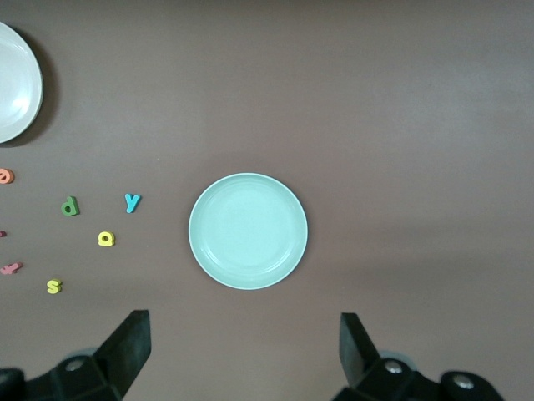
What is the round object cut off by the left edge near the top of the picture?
A white plate
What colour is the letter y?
The letter y is blue.
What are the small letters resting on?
The small letters are resting on a flat grey-brown surface.
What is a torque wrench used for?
A torque wrench is used to tighten a bolt or nut to a set torque.
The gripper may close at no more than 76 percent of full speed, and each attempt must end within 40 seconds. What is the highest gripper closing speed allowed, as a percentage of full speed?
The gripper may close at up to 76 percent of full speed.
How broad is the green plate seen at [248, 231]?
About 19.9 cm.
